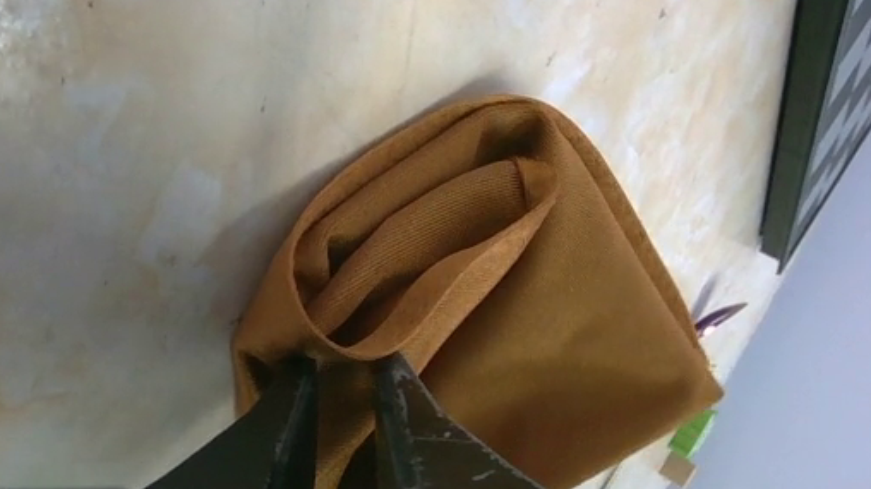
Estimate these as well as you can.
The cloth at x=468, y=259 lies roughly 3 cm from the fingertips.
